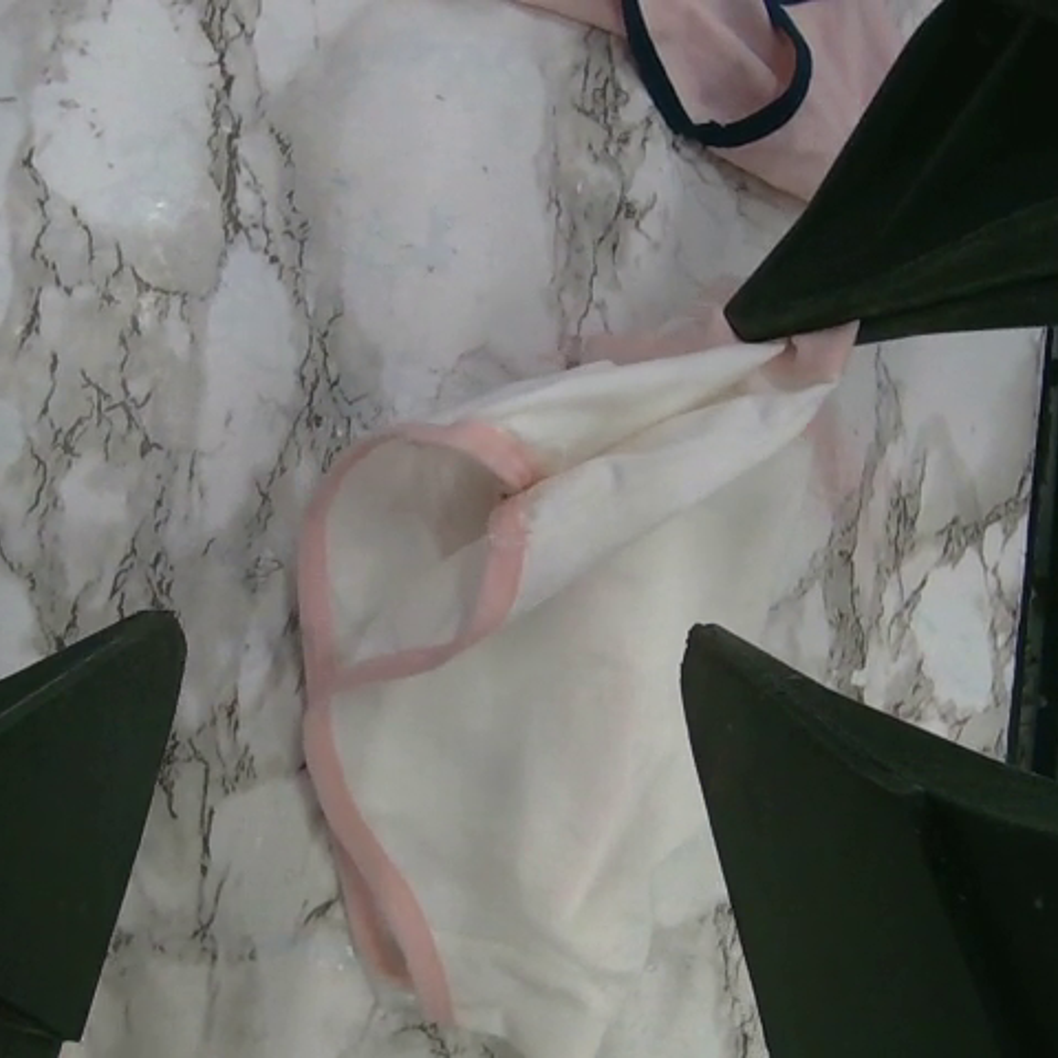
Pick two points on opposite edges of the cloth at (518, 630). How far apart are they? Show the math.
Physical size ≈ 19.6 cm
Opposite edges: (409, 988), (607, 339)
Size in the image = sqrt((607 - 409)^2 + (988 - 339)^2) = 679 px
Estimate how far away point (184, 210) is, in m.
0.23
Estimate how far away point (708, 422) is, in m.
0.19
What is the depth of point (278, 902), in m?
0.22
